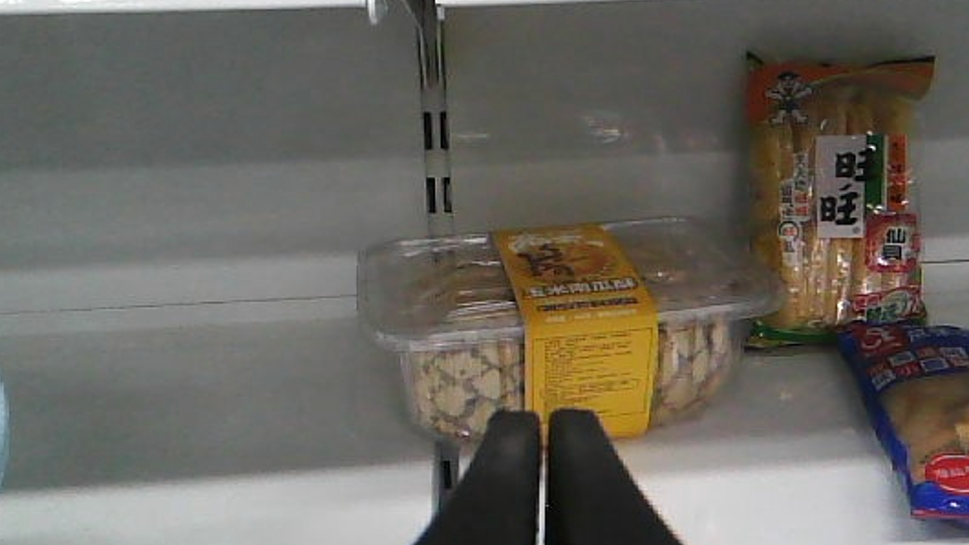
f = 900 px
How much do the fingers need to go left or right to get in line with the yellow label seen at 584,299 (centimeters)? About 2.6cm right, I think.
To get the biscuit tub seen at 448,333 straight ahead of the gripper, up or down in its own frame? The gripper should go down.
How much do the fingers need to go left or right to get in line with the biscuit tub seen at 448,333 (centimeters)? About 4.8cm left, I think.
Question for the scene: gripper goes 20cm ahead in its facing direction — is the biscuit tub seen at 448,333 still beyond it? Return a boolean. True
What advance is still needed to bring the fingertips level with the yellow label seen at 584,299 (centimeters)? 35.7cm ahead.
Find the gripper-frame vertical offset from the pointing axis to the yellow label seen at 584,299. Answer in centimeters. Go 13.6cm down.
